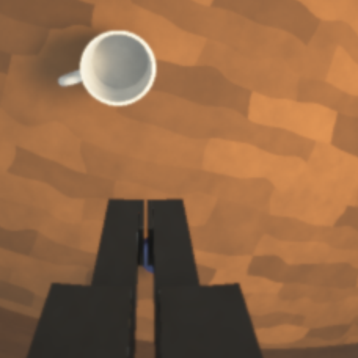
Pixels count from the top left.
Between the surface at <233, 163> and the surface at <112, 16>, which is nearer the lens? That's the surface at <112, 16>.
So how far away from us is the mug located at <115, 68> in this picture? 0.435 m.
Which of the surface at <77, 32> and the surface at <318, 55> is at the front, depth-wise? I'd say the surface at <77, 32>.
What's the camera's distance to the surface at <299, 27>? Maybe 0.450 m.
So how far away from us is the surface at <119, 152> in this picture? Somewhere near 0.493 m.
